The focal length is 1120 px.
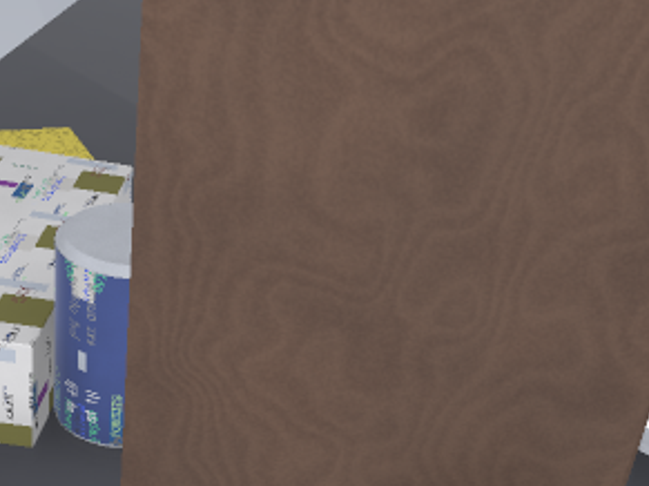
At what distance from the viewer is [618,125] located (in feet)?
0.974

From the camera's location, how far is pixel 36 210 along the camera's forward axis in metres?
0.679

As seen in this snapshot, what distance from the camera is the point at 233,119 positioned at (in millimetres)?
304

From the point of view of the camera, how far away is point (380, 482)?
1.171ft

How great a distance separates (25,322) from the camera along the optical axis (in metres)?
0.573

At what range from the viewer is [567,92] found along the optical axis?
29.4cm

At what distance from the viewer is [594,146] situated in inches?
11.81
